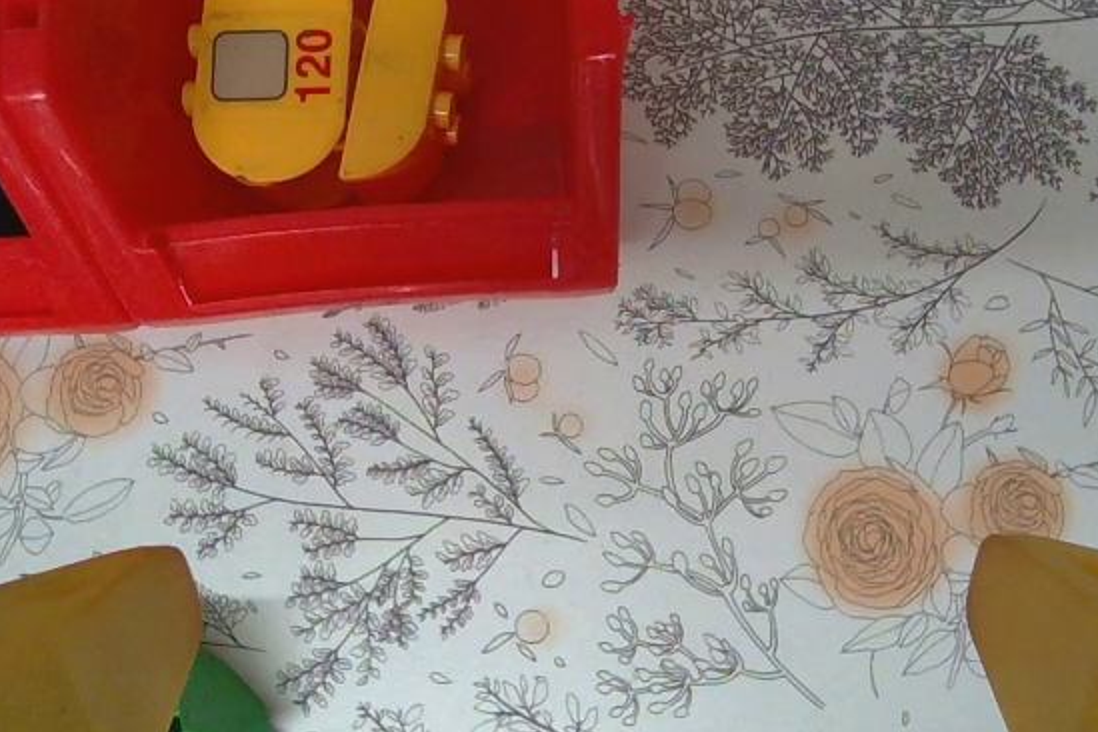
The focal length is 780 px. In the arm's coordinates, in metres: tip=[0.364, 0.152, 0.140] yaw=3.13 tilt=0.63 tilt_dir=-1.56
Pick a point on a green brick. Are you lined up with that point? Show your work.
Green brick: pixel (221, 723)
Going straight down, the gripper lands at: (586, 499)
Offset right in the picture ≈ -0.090 m
Offset up in the picture ≈ -0.051 m
Picture right, in the arm's axes = (cos(yaw), sin(yaw)) = (cos(3.13), sin(3.13)) = (-1.000, 0.012)
Picture up, in the arm's axes = (-sin(yaw), cos(yaw)) = (-0.012, -1.000)
Move = offset right * picture right + offset up * picture up = -0.090 * (-1.000, 0.012) + (-0.051) * (-0.012, -1.000) = (0.091, 0.050) m
Target = tip + move = (0.364, 0.152) + (0.091, 0.050) = (0.455, 0.202) m
Distance to move = sqrt(0.091^2 + 0.050^2) = 0.104 m
Lined up (within 0.02 m)? 0.104 >= 0.02, so no
